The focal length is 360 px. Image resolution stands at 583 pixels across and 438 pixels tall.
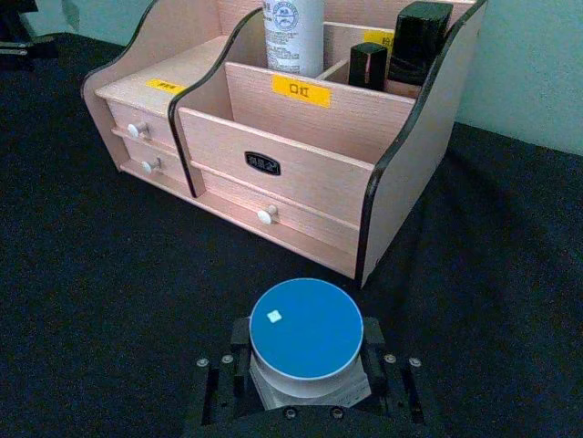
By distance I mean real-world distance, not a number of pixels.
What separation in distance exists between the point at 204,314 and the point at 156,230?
0.099m

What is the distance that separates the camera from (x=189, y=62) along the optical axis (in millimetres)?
357

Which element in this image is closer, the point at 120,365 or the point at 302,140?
the point at 120,365

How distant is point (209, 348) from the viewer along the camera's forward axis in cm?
22.2

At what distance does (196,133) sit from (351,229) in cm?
13.7

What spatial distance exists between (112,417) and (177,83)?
0.260m

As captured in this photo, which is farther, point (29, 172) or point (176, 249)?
point (29, 172)

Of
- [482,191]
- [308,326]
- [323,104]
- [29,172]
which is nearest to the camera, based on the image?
[308,326]

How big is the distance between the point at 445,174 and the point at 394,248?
0.108 metres

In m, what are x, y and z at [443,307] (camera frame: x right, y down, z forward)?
(0.100, 0.057, 0.231)

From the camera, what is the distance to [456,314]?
227mm

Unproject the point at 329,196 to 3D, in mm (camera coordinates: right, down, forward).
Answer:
(26, -14, 229)

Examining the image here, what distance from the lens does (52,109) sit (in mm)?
492

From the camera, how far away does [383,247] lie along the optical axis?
26.0cm

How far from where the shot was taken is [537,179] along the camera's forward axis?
0.314 meters

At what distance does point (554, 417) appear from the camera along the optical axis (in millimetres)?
182

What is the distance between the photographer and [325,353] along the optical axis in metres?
0.138

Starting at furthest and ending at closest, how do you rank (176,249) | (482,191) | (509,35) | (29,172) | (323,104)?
(29,172) → (509,35) → (482,191) → (176,249) → (323,104)

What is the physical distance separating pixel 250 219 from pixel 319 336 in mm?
166

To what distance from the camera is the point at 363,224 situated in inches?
8.07

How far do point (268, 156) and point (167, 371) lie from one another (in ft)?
0.485

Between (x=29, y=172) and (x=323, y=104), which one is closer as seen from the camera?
(x=323, y=104)

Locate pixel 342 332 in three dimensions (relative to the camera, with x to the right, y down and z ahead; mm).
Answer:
(21, 45, 142)
